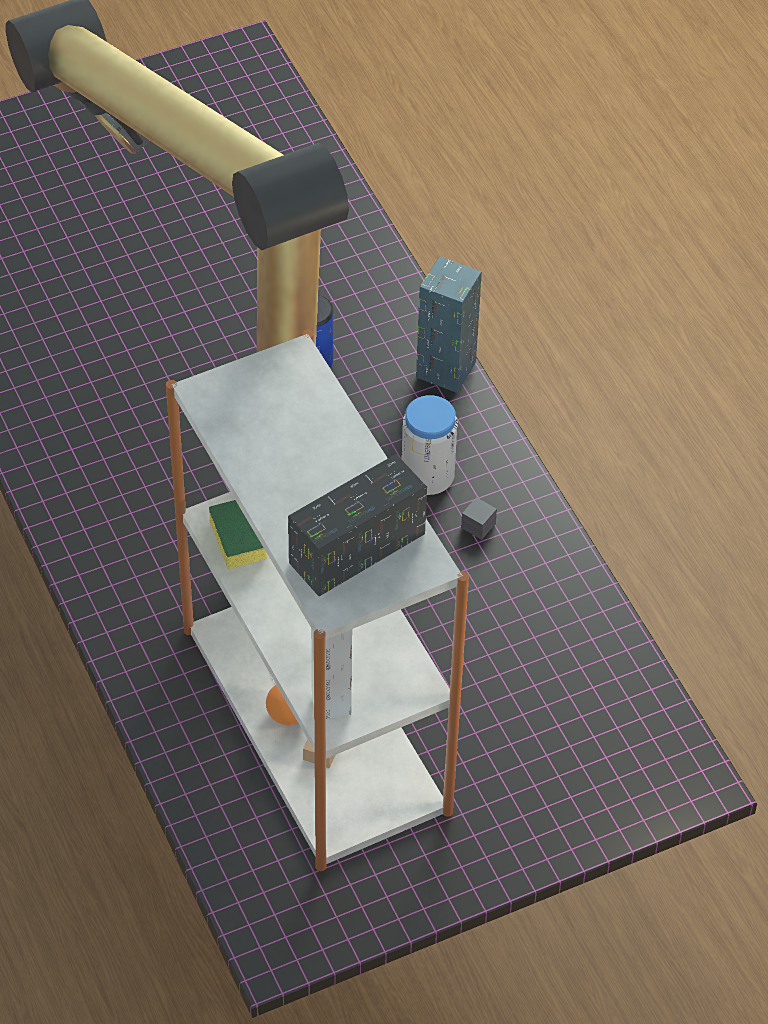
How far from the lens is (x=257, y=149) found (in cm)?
352.3

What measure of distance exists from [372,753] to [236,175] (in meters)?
0.863

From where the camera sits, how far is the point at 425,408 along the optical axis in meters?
4.066

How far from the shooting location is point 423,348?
423.1 centimetres

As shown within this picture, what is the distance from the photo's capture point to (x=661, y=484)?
4986mm

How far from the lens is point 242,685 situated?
3.924 m

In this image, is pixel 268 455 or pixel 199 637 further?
pixel 199 637

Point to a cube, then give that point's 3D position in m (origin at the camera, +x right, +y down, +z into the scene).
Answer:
[478,518], at (0.139, 0.010, 4.085)

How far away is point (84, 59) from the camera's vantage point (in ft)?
12.419

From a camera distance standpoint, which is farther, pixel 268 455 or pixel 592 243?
pixel 592 243

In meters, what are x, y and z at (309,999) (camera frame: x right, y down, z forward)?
(-0.117, 0.764, 4.358)

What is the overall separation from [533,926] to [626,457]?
3.206 feet

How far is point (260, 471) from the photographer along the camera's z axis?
3475 mm

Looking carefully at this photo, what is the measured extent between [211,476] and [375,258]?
507 mm

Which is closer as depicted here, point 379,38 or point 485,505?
point 485,505

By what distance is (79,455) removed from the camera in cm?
419.2

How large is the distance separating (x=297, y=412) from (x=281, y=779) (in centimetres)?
57.9

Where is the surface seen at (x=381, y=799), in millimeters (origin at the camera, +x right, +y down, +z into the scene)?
(-3, 394, 3815)
